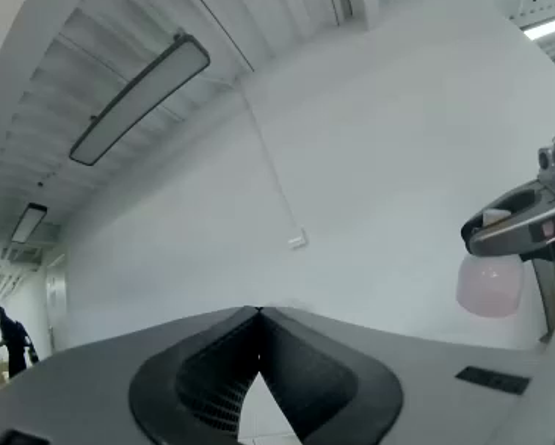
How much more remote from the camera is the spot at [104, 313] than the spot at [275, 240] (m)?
0.56 m.

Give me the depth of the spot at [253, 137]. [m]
1.33 m.

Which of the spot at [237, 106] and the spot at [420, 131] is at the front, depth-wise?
The spot at [420, 131].

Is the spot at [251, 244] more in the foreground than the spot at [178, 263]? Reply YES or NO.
YES.

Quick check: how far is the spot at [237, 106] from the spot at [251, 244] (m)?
0.97 m.

